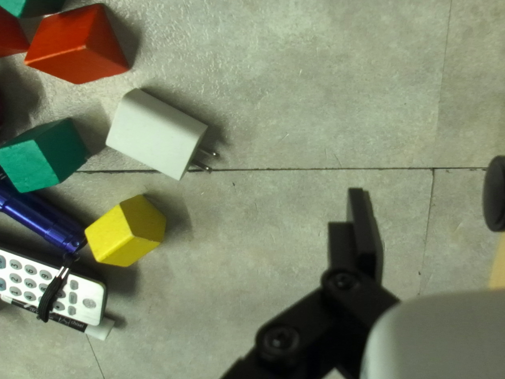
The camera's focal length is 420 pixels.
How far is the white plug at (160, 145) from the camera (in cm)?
28.0
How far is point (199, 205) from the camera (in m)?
0.32
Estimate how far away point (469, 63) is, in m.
0.26
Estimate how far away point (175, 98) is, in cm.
28.1
